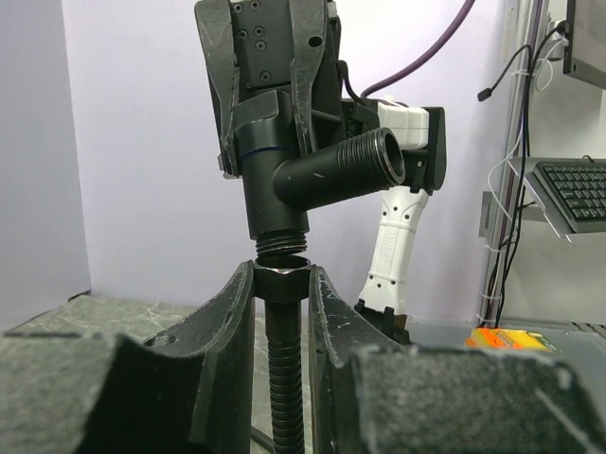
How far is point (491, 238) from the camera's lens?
798mm

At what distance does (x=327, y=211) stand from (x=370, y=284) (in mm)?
317

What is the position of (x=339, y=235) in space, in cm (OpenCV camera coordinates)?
(8.8, 1.3, 86.3)

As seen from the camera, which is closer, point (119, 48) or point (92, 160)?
point (119, 48)

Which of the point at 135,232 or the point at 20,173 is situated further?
the point at 135,232

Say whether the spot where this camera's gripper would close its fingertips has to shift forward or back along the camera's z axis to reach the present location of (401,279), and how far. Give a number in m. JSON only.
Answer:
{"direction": "forward", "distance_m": 0.411}

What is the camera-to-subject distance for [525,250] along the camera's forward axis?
2.906 ft

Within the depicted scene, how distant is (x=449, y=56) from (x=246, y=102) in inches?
30.47

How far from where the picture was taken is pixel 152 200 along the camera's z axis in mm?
923

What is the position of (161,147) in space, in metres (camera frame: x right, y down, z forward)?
(-0.338, -0.198, 0.889)

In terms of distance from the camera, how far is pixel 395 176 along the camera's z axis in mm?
122

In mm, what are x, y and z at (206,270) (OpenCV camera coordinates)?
(-239, 105, 935)

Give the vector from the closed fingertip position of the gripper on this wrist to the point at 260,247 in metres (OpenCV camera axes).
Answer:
(-0.010, -0.011, -0.006)

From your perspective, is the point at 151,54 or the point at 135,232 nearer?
the point at 151,54

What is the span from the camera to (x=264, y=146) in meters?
0.142

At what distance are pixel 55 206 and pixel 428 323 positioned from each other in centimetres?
92.5

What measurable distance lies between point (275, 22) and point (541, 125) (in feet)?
2.673

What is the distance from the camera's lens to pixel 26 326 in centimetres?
80.0

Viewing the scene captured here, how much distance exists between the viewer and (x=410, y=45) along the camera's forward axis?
77.9 cm

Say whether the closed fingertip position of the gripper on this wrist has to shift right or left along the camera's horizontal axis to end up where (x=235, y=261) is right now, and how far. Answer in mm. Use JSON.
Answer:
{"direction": "left", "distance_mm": 158}

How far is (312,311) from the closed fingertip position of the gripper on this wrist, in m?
0.050

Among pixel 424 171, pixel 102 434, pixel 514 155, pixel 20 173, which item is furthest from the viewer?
pixel 20 173

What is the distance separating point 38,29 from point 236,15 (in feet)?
2.773

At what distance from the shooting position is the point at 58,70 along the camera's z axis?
851 mm

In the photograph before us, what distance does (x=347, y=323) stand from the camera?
0.087 metres

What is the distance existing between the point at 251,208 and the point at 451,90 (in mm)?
780

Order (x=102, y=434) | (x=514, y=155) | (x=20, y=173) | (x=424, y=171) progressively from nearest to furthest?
(x=102, y=434)
(x=424, y=171)
(x=514, y=155)
(x=20, y=173)
